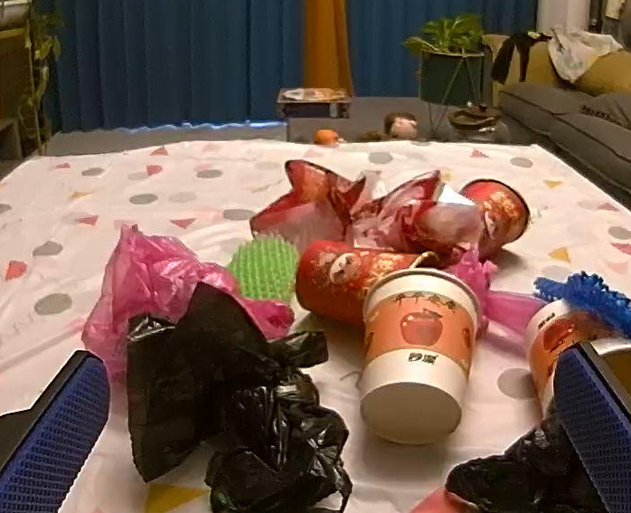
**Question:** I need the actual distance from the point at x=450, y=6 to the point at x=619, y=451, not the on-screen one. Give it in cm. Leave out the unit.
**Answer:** 359.1

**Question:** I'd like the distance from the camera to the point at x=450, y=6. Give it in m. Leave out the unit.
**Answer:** 3.185

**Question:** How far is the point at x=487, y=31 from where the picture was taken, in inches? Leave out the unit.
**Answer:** 128.9

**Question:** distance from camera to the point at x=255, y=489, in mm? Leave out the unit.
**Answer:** 232

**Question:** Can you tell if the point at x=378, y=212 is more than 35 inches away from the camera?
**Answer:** no

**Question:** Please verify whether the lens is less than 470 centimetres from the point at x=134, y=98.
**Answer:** yes

